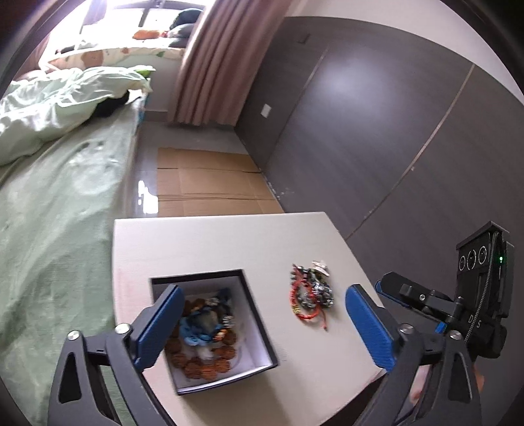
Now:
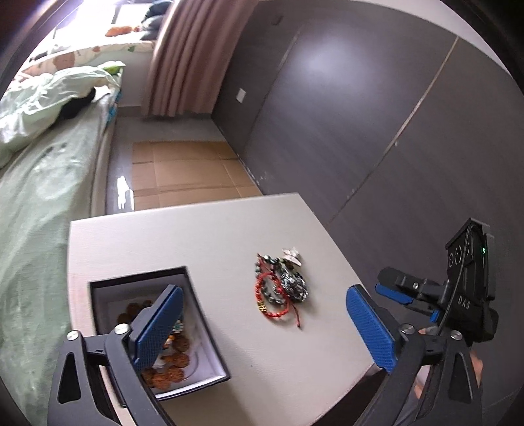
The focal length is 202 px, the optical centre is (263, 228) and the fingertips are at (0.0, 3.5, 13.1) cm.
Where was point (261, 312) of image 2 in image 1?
[294, 314]
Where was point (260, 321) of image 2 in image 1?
[293, 321]
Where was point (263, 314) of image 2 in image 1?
[296, 316]
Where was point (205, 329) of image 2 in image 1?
[256, 325]
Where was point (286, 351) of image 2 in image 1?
[314, 349]
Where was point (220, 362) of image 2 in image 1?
[268, 354]
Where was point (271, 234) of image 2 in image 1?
[303, 247]
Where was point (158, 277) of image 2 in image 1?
[213, 278]
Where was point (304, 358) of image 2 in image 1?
[328, 356]
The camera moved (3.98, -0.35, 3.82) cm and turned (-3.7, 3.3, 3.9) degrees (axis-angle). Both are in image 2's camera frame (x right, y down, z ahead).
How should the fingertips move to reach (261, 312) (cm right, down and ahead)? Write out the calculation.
In image 1: (294, 314)
Lens distortion: too large to triangulate
Estimated depth: about 24.0 cm
Right of the camera: about -0.2 cm
Down from the camera: about 10.7 cm
Offset = (right, down, depth) - fingertips = (-0.2, 10.7, 24.0) - (0.0, 3.5, 13.1) = (-0.2, 7.2, 10.9) cm
Between the fingers? no
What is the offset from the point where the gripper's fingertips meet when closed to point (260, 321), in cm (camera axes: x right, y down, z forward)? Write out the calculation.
In image 1: (293, 321)
Lens distortion: too large to triangulate
Estimated depth: about 23.2 cm
Right of the camera: about -0.3 cm
Down from the camera: about 11.6 cm
Offset = (right, down, depth) - fingertips = (-0.3, 11.6, 23.2) - (0.0, 3.5, 13.1) = (-0.3, 8.1, 10.1) cm
Between the fingers? no
